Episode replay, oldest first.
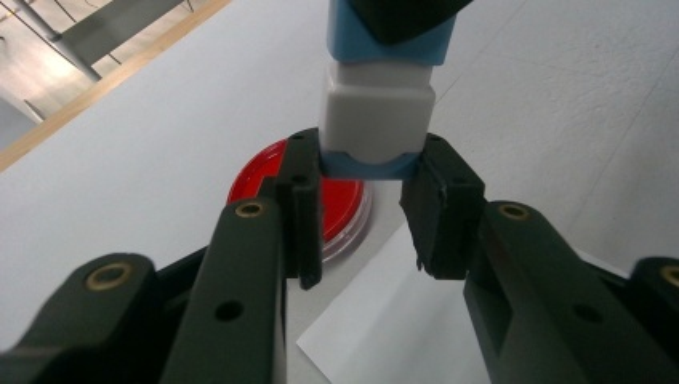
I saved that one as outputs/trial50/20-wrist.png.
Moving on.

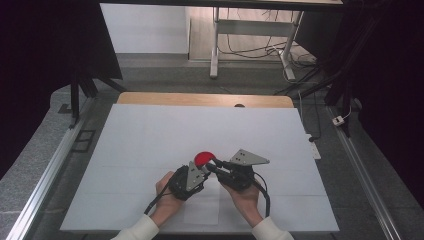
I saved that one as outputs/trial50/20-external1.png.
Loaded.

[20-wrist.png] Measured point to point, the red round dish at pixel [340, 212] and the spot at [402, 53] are 0.09 m apart.
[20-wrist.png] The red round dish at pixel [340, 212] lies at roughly 0.17 m from the camera.
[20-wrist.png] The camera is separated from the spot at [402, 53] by 0.09 m.
